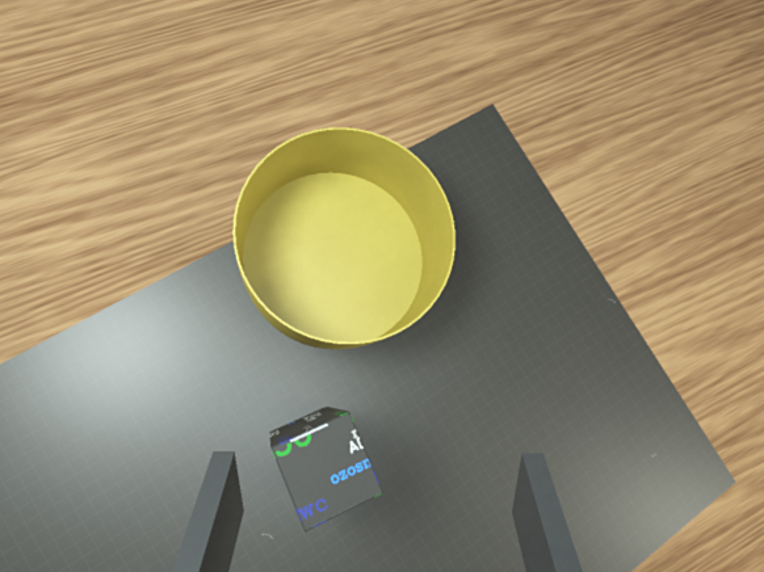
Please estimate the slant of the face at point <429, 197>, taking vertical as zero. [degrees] 0
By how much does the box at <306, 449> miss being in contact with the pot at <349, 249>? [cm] 4.0
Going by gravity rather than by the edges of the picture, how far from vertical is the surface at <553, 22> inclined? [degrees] 90
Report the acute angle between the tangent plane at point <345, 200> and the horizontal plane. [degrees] 0
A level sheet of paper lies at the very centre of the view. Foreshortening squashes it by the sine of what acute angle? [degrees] 75
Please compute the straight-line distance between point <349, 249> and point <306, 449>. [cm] 18.7
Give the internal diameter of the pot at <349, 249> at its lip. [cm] 14.2
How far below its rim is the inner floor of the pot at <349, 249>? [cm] 7.4
